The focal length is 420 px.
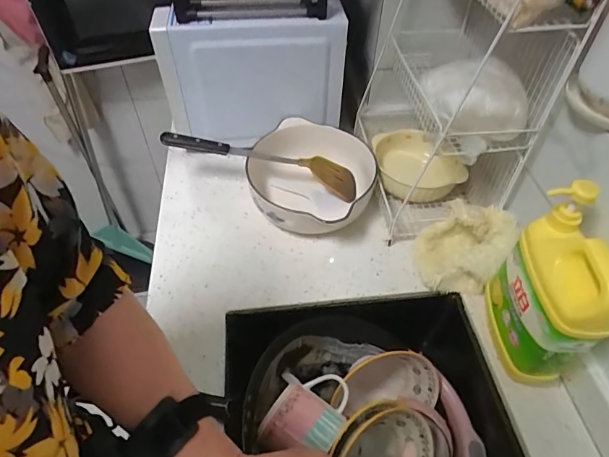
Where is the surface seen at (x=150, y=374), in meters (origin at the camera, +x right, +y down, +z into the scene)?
(-0.121, 0.115, 0.330)

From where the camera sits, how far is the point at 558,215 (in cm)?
48.3

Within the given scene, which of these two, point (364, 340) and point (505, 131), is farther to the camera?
point (364, 340)

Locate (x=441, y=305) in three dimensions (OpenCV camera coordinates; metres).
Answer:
(0.219, 0.123, 0.670)

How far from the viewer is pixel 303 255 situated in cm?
69.8

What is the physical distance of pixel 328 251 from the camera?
70.2 cm

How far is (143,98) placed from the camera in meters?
1.276

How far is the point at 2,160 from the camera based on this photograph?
0.808ft

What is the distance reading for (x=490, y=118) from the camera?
548mm

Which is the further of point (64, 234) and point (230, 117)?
point (230, 117)

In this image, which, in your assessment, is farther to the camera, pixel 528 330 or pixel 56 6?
pixel 56 6

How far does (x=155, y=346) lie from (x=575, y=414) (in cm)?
53.5

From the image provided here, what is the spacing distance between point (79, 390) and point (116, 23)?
931mm

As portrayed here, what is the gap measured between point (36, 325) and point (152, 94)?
1.134 meters

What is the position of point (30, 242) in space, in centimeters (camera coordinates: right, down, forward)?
(-17.5, 0.9, 26.7)

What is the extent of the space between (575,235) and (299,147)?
497 mm

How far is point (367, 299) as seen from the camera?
653 millimetres

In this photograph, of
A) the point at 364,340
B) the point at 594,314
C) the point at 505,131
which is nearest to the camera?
the point at 594,314

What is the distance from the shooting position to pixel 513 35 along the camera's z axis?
1.546 feet

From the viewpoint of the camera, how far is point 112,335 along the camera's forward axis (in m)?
0.328

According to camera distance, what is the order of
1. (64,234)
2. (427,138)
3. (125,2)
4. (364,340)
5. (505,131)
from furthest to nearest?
(125,2) → (427,138) → (364,340) → (505,131) → (64,234)

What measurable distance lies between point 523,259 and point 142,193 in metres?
1.296

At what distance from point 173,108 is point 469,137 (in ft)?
1.747
